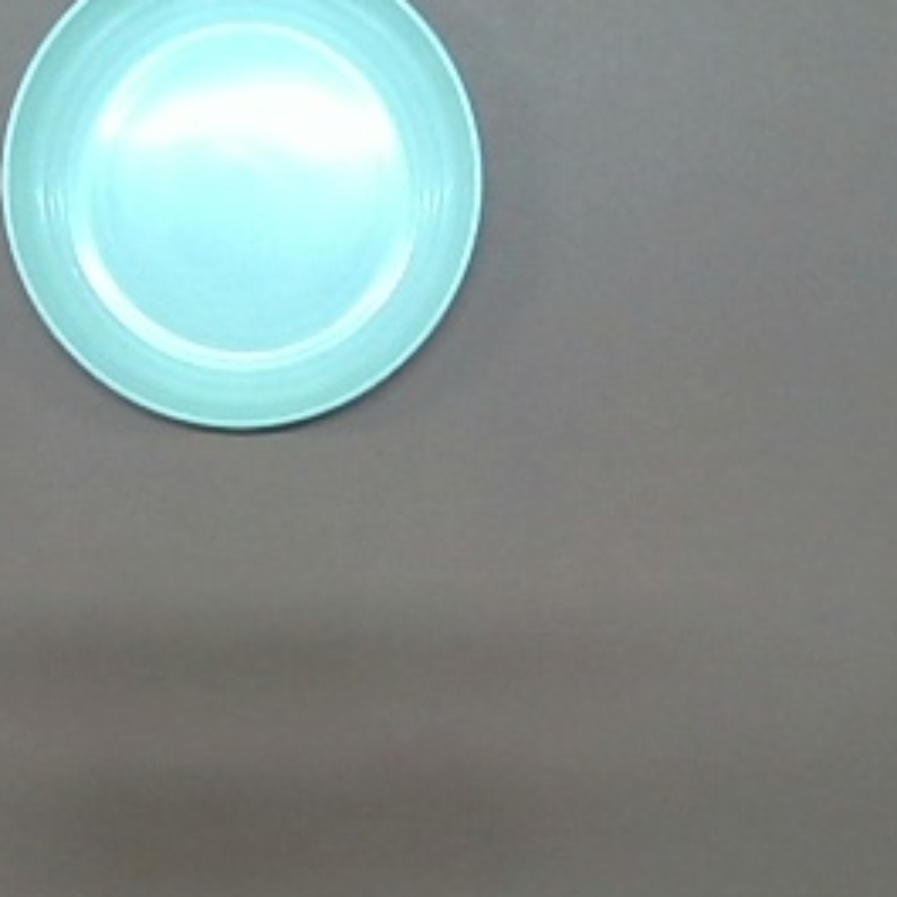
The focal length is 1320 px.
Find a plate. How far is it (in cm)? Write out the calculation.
Pixel: (242, 140)
Edges: (71, 10), (410, 350)
Span in pixels = √((410 − 71)² + (350 − 10)²) = 480 px
True span ≈ 19.5 cm
Depth = focal length × true span ÷ span in pixels = 1320 × 19.5 ÷ 480 = 53.6 cm
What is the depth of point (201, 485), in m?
0.584
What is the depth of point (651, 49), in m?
0.547
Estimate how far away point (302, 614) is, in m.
0.593
